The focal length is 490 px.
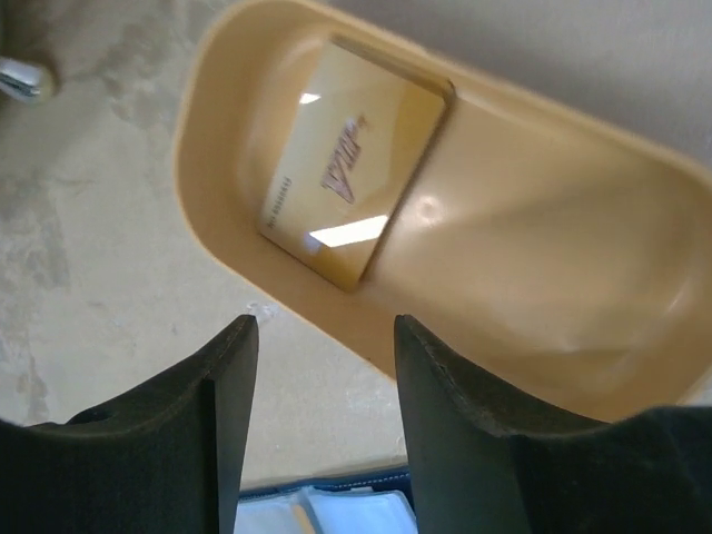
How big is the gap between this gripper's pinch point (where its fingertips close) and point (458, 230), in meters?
0.07

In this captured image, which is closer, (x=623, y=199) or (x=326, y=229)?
(x=623, y=199)

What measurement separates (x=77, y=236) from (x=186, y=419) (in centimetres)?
27.4

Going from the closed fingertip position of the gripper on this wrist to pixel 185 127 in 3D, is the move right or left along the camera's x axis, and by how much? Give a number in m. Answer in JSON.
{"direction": "left", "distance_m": 0.056}

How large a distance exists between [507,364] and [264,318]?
120 mm

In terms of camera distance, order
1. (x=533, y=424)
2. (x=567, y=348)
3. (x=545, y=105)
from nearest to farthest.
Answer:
(x=533, y=424)
(x=545, y=105)
(x=567, y=348)

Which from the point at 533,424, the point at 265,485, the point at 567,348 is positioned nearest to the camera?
the point at 533,424

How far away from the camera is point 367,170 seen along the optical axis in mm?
191

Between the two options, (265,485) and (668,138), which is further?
(265,485)

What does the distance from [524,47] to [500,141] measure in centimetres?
3.1

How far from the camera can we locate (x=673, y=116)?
0.15m

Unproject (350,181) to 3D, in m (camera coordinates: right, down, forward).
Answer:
(-0.002, -0.034, 0.196)

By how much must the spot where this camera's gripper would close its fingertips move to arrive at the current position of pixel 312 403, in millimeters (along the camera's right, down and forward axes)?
(-13, 52, 96)

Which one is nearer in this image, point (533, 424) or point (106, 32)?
point (533, 424)

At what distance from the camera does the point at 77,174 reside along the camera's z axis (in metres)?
0.28

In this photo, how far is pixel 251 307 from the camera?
0.813 ft

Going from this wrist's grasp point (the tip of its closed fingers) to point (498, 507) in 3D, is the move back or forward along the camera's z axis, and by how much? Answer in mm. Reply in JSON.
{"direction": "back", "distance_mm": 88}

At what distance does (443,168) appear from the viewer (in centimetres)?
18.8

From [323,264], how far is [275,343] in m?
0.06

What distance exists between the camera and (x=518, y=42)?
167 mm

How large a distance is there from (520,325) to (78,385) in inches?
12.33

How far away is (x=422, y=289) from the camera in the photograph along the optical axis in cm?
20.4

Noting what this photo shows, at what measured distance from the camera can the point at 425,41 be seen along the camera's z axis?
7.08 inches

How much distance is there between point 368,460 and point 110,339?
0.620 ft

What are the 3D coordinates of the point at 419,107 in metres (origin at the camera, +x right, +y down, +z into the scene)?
(0.023, -0.057, 0.176)

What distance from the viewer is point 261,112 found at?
21.2cm

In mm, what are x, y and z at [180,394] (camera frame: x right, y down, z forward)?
(-31, 23, 83)
